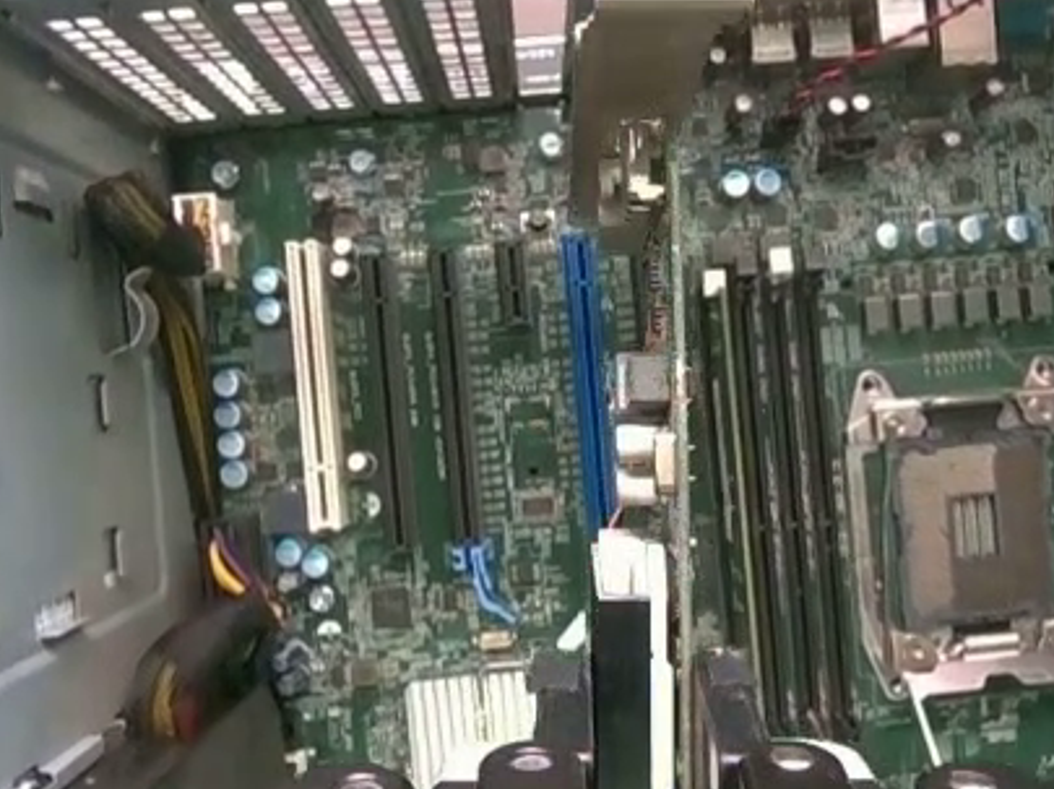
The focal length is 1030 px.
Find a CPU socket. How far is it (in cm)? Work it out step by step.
Location: (977, 589)
Edges: (959, 396), (987, 683)
Span in the image = √((987 − 959)² + (683 − 396)²) = 288 px
Physical span ≈ 8.7 cm
Distance from the camera = focal length × physical span / span in the image = 1030 × 8.7 / 288 = 31.1 cm
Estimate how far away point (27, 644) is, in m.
0.208
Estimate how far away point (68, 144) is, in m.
0.246
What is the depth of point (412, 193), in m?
0.314
